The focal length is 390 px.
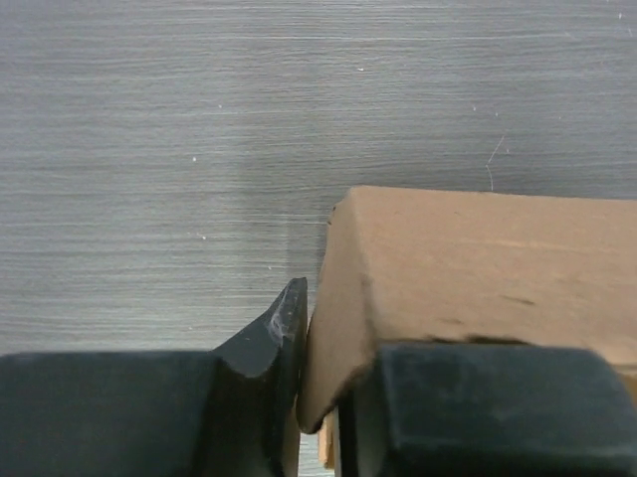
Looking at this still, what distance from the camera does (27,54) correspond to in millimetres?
358

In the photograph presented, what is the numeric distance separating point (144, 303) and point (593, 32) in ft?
1.58

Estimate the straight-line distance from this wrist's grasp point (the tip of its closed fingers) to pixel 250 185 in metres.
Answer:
0.22

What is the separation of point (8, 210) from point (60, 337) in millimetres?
127

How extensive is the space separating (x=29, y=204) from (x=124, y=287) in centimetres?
11.8

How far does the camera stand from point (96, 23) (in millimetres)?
358

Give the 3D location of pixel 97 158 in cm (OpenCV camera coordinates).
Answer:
(-20.4, -7.5, 35.5)

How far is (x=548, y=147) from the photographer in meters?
0.35

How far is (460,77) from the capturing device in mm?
355

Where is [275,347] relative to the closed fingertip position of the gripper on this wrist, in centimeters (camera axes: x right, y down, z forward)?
(-0.7, 0.7, -6.3)

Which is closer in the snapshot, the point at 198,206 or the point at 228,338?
the point at 228,338

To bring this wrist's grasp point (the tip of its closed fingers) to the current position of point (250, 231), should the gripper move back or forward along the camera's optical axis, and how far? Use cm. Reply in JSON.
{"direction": "forward", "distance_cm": 20.4}

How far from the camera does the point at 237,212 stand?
0.35 meters

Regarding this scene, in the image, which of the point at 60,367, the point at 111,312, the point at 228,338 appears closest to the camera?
the point at 60,367

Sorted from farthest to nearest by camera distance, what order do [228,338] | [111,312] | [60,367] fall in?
[111,312] > [228,338] > [60,367]

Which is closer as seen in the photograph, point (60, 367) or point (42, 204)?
point (60, 367)

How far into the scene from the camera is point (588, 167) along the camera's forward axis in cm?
35.3

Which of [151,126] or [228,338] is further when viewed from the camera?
[151,126]

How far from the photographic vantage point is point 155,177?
0.35 metres

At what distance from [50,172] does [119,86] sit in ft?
0.33

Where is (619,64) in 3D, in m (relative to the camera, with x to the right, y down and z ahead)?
(0.276, -0.162, 0.354)

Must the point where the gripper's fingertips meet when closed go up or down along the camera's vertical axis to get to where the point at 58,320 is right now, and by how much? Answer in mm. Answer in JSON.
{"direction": "down", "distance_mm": 56}

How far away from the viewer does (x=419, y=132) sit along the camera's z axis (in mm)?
354

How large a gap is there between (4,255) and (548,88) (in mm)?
523

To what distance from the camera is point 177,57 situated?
0.36 metres

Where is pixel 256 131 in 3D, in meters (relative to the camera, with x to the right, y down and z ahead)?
(-0.057, -0.099, 0.355)

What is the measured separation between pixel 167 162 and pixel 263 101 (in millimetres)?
103
